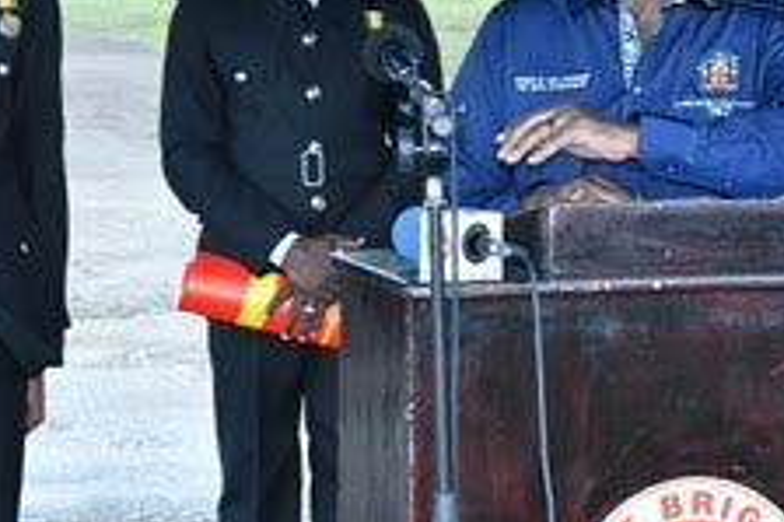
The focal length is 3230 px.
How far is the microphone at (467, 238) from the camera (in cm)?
395.7
